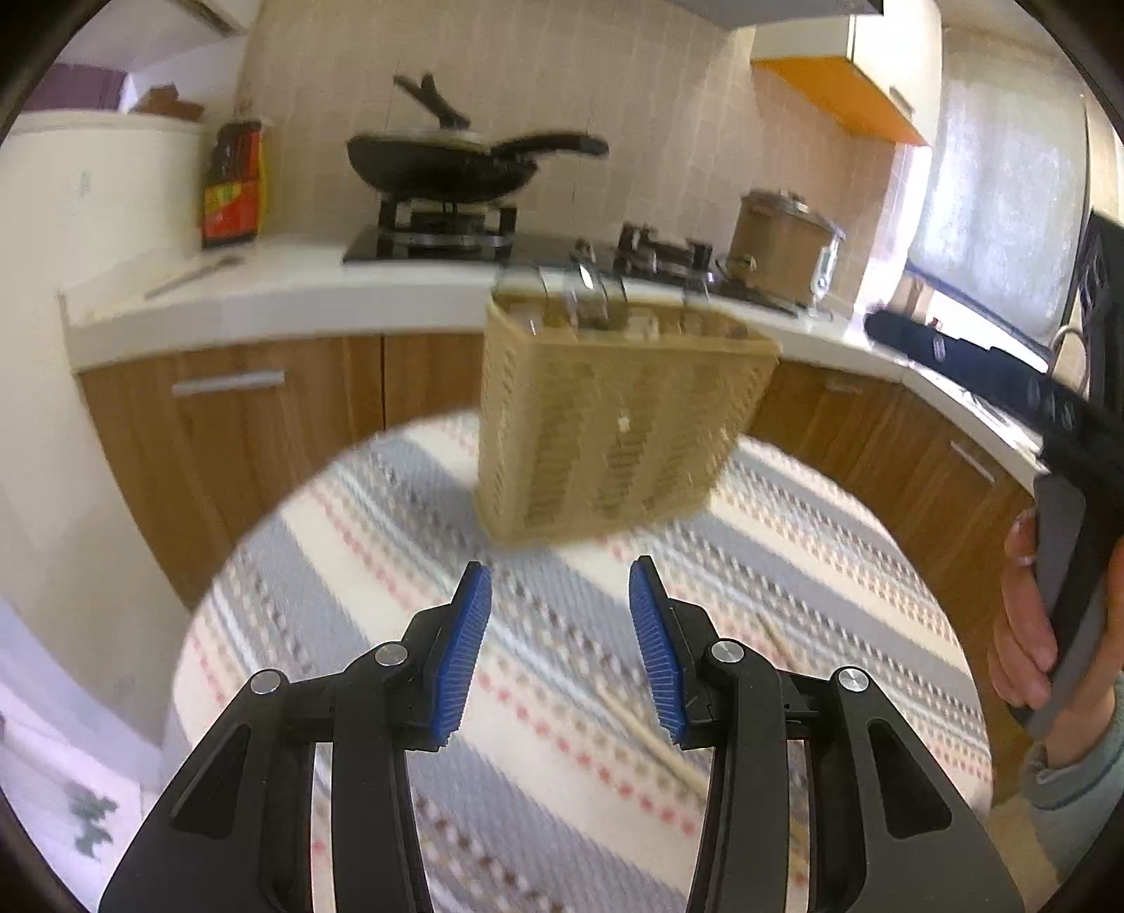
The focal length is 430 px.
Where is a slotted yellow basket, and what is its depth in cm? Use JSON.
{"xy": [603, 432], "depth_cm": 23.1}
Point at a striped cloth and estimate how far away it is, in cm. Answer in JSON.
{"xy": [560, 800], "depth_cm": 15.2}
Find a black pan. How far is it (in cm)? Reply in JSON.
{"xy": [447, 166], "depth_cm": 44.8}
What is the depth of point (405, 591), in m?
0.23
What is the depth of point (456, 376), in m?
0.44
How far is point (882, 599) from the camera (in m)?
0.28
